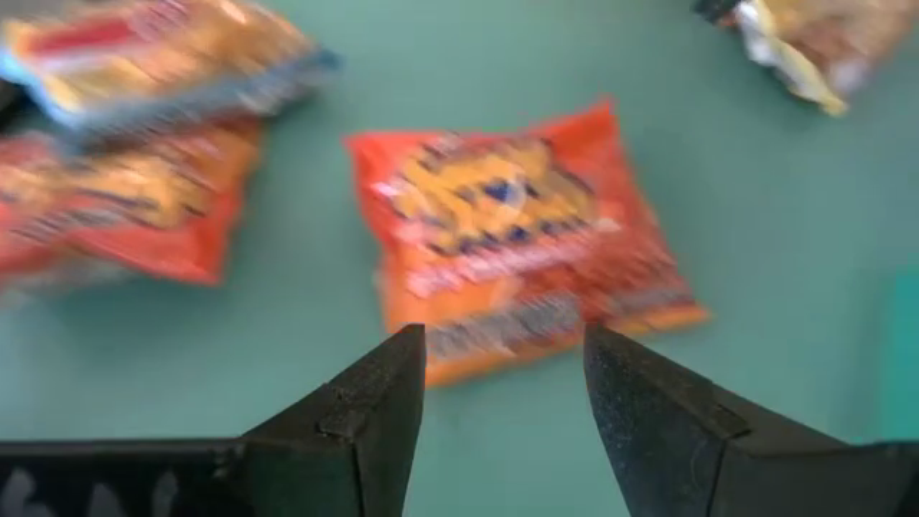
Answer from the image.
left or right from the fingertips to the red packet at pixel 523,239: Right.
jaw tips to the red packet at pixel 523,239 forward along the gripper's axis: 4 in.
